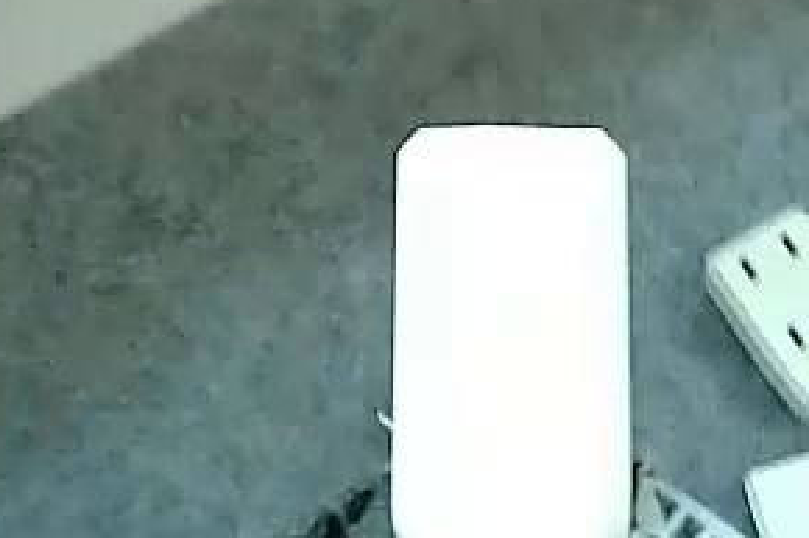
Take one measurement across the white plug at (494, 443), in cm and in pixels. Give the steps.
True size ≈ 2.2 cm
Edges: (391, 443), (631, 443)
Size in the image = 631 - 391 = 240 px
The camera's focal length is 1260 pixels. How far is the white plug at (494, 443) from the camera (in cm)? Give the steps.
Distance from the camera = focal length × true size / size in the image = 1260 × 2.2 / 240 = 11.6 cm
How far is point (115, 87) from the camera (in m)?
0.403
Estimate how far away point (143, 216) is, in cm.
38.5
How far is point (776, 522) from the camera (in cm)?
29.0
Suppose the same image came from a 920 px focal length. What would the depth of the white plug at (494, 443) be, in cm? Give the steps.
Distance from the camera = focal length × true size / size in the image = 920 × 2.2 / 240 = 8.4 cm
